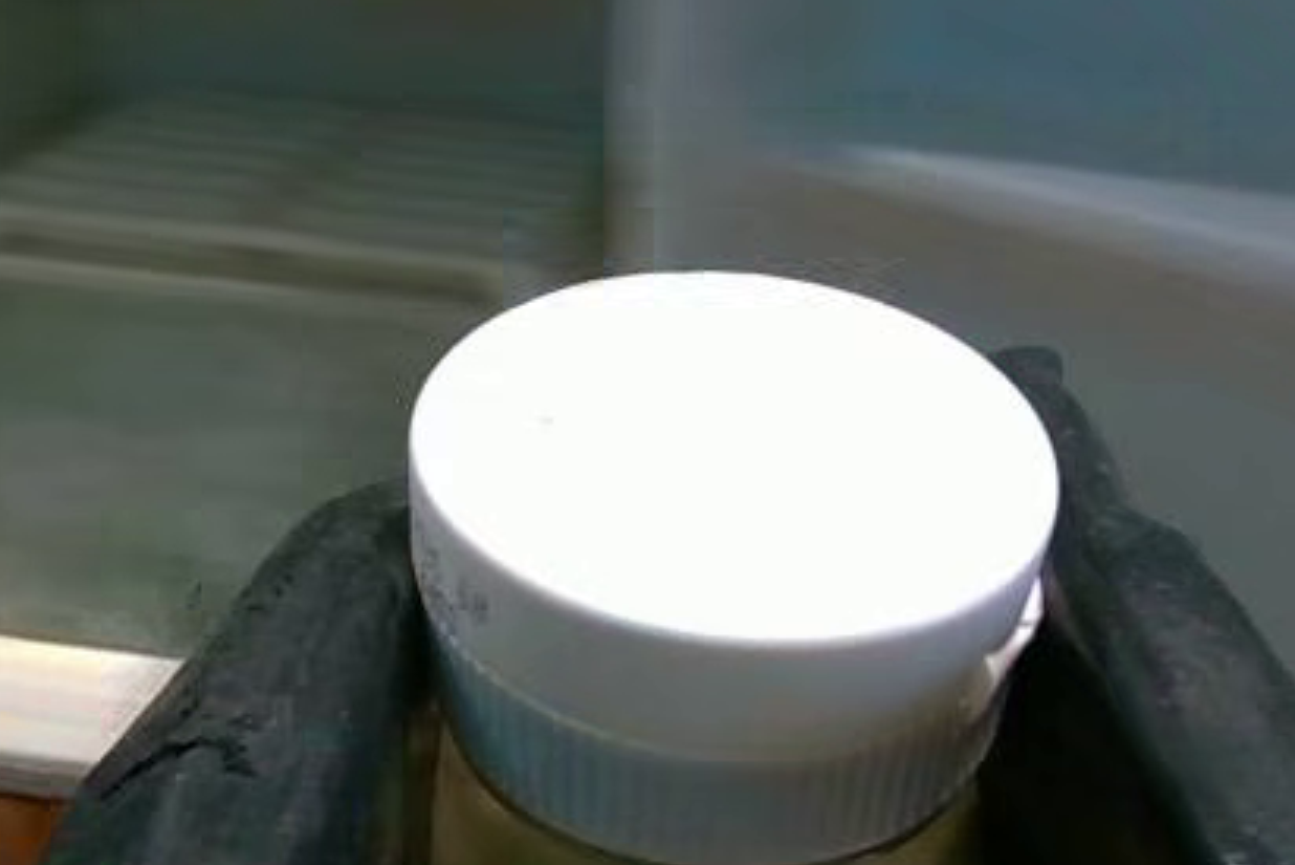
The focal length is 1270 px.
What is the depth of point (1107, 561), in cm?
7.2
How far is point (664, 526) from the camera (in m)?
0.068
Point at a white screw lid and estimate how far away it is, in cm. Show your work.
Pixel: (733, 514)
Edges: (419, 574), (1035, 574)
Size in the image = 1035 - 419 = 616 px
True size ≈ 3.4 cm
Distance = focal length · true size / size in the image = 1270 · 3.4 / 616 = 7.0 cm
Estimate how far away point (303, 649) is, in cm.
6.9
